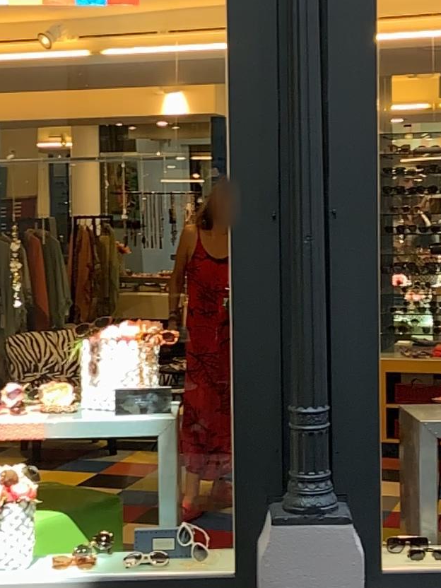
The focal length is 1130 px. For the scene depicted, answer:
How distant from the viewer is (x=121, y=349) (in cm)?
404

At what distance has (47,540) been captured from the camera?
3.65 m

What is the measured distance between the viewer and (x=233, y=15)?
133 inches

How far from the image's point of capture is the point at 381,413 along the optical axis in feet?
12.5

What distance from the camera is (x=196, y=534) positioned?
3.73 meters

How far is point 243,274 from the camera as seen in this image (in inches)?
134

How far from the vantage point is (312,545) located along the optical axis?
3353mm

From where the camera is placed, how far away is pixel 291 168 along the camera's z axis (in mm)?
3344

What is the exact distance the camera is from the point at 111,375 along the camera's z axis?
402 centimetres
